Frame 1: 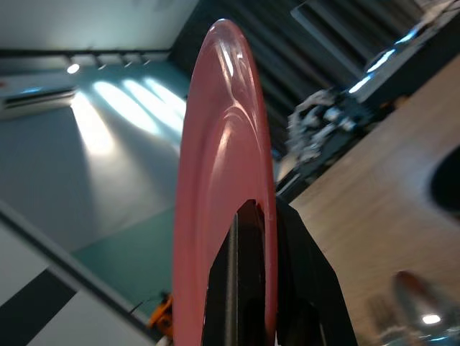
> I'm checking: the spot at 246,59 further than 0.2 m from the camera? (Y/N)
N.
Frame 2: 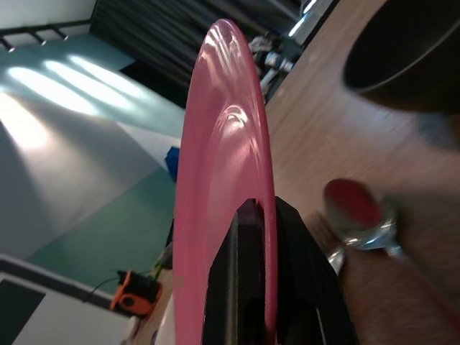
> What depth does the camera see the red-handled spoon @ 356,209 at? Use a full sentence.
The z-distance from the camera to the red-handled spoon @ 356,209 is 0.203 m.
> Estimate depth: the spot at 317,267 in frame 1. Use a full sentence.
The depth of the spot at 317,267 in frame 1 is 0.071 m.
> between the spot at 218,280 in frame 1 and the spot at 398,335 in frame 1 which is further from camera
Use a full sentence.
Of the spot at 218,280 in frame 1 and the spot at 398,335 in frame 1, the camera is farther from the spot at 398,335 in frame 1.
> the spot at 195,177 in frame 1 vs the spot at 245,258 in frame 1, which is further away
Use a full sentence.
Seen from the camera, of the spot at 195,177 in frame 1 and the spot at 245,258 in frame 1 the further one is the spot at 195,177 in frame 1.
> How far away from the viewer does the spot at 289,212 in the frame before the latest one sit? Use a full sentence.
Looking through the camera, the spot at 289,212 in the frame before the latest one is about 0.088 m away.
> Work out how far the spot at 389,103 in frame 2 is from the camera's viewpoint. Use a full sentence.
The camera is separated from the spot at 389,103 in frame 2 by 0.177 m.
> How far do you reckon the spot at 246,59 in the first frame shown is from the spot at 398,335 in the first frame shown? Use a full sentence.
The distance of the spot at 246,59 in the first frame shown from the spot at 398,335 in the first frame shown is about 0.276 m.
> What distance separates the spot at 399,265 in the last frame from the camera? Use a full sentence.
From the lens, the spot at 399,265 in the last frame is about 0.170 m away.
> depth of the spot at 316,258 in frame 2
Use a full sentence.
The z-distance from the camera to the spot at 316,258 in frame 2 is 0.073 m.
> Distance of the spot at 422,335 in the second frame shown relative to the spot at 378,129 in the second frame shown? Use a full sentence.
The segment joining the spot at 378,129 in the second frame shown and the spot at 422,335 in the second frame shown has a length of 0.171 m.
